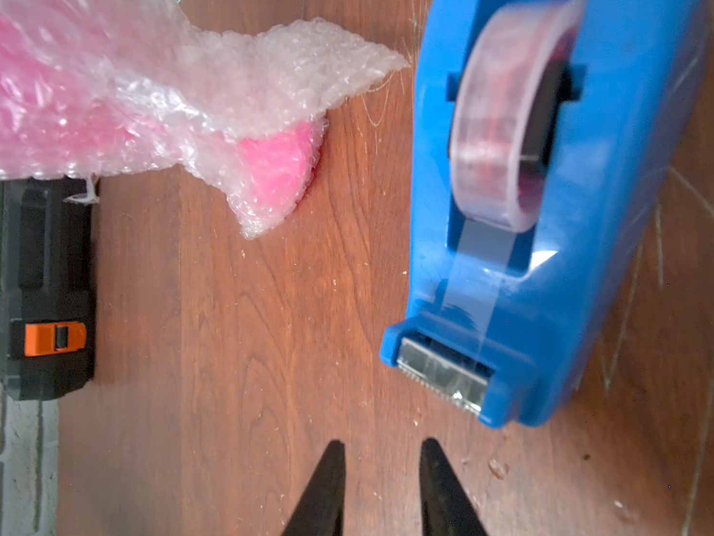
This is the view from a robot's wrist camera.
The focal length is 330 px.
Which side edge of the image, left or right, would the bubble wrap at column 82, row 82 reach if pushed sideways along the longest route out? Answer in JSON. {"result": "right"}
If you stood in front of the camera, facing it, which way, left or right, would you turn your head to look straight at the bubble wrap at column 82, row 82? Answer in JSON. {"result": "right"}
